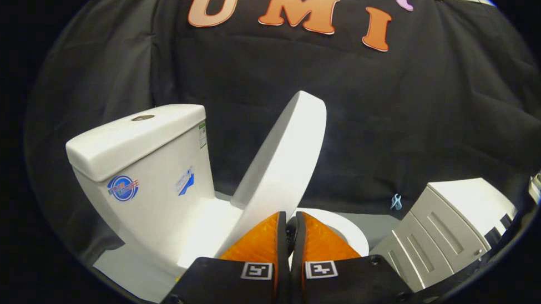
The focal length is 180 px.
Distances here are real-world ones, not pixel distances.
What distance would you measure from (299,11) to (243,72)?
47.1cm

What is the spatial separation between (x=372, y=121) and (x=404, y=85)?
1.050 feet

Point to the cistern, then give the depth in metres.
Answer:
(143, 154), 0.224 metres

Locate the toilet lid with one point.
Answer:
(284,156)

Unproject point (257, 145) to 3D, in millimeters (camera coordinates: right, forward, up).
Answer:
(-72, 970, 39)

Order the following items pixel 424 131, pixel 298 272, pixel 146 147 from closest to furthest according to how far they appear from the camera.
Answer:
pixel 298 272
pixel 146 147
pixel 424 131

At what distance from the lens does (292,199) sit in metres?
0.144

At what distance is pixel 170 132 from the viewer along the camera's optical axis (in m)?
0.287

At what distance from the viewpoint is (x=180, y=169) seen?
33.7 cm

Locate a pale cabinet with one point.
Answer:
(448, 228)

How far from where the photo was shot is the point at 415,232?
0.375m

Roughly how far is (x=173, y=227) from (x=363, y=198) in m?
1.150

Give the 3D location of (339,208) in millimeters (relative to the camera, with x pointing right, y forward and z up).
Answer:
(460, 1130, -450)

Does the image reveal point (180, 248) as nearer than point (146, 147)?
No

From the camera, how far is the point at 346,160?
0.966m

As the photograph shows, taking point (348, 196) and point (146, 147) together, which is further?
point (348, 196)

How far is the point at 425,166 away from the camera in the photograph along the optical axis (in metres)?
0.926

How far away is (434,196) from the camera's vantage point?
35.4cm

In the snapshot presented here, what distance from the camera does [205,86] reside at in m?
0.858

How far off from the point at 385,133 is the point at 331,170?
0.399 m

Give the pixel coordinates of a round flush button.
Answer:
[142, 117]
